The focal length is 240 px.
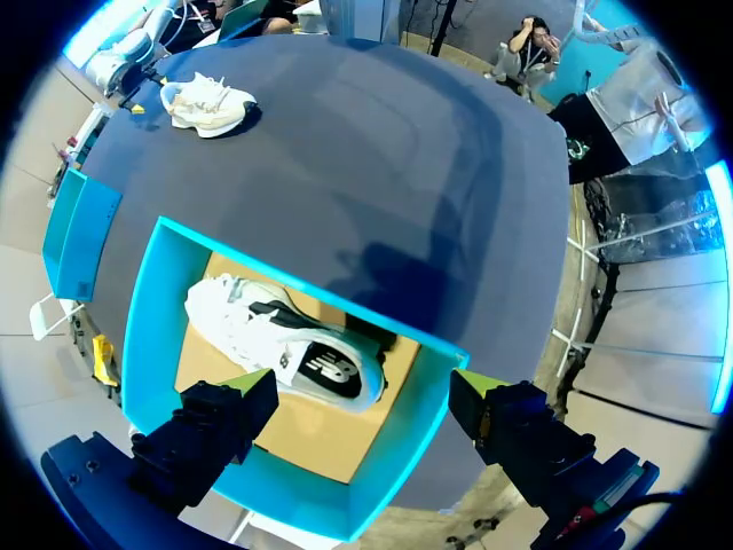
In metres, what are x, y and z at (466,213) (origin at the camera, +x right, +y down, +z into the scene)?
(0.166, -0.108, 0.360)

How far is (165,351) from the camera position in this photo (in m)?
0.28

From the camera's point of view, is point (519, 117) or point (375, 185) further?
point (519, 117)

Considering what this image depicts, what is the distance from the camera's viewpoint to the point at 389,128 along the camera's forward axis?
0.37 m

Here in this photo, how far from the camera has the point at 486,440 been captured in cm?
6.5

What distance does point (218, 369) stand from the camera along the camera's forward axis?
12.56 inches

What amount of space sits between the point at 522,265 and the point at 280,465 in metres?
0.53

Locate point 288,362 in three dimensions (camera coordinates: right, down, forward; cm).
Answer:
(-7.6, 8.2, 22.3)

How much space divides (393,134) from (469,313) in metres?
0.33

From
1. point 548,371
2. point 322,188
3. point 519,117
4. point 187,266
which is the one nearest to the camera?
point 187,266

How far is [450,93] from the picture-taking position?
0.39 metres

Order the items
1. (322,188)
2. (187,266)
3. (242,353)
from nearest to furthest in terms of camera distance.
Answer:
1. (242,353)
2. (187,266)
3. (322,188)

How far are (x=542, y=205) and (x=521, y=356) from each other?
0.29m

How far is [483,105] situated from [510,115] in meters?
0.07

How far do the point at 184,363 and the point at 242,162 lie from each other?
372 millimetres

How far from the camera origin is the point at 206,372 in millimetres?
317

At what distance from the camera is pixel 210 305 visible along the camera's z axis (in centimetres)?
25.7

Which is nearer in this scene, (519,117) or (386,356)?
(386,356)

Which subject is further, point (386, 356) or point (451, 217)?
point (451, 217)

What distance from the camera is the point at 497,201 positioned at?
365 millimetres

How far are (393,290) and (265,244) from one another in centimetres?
20.5

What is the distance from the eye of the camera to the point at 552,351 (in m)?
1.11

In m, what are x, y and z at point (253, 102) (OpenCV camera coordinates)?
(-0.217, -0.348, 0.343)
